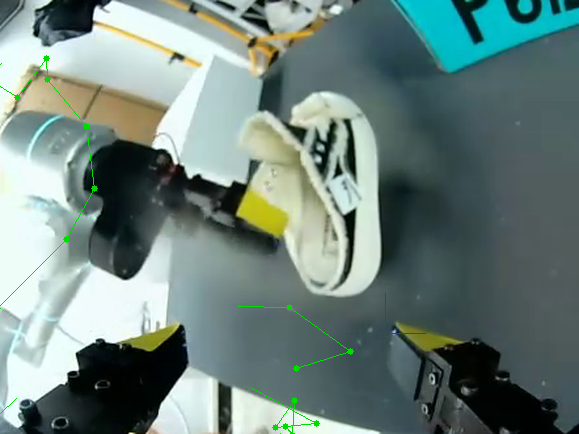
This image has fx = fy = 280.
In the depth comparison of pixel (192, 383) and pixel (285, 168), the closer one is pixel (285, 168).
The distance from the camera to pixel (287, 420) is 116 centimetres.
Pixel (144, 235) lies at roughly 21 centimetres from the camera.
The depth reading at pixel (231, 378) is 40 centimetres.
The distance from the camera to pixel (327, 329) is 29 centimetres.
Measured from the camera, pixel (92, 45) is 137 centimetres away.
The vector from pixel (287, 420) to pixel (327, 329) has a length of 127 centimetres.
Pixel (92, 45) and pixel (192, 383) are 248 centimetres apart.
